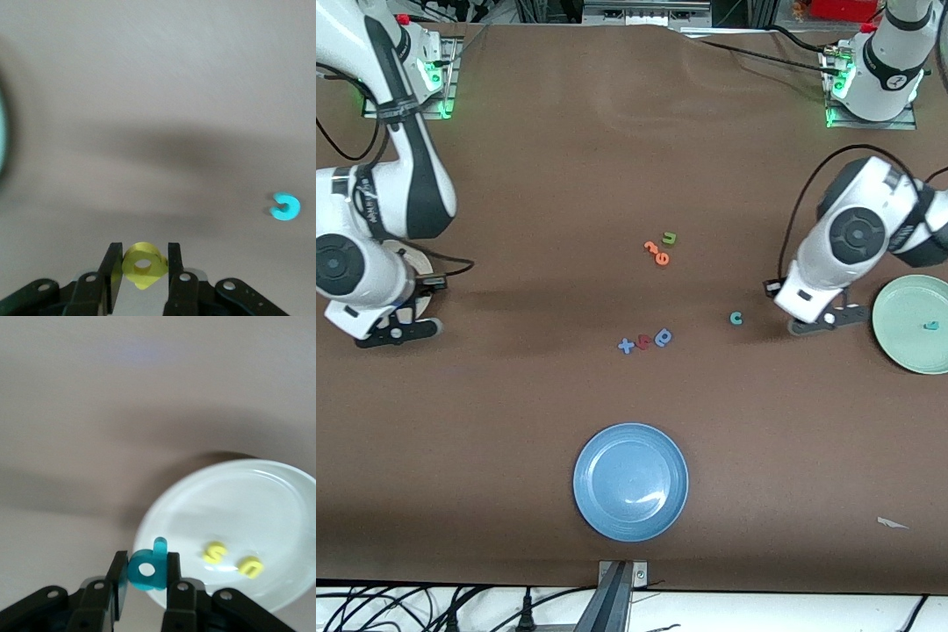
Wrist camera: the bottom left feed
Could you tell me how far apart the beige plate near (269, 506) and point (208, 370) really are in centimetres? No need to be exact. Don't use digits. Fourteen centimetres.
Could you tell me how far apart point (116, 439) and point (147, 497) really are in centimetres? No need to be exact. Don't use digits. Six centimetres.
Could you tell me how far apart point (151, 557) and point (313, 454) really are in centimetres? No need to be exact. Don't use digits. Nineteen centimetres.
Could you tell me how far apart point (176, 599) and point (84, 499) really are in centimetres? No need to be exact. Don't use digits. Sixteen centimetres.
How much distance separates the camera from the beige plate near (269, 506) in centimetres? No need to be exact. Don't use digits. Twenty-five centimetres.
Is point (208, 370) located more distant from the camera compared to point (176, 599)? Yes.
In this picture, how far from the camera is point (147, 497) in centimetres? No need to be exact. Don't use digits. Twenty-five centimetres.
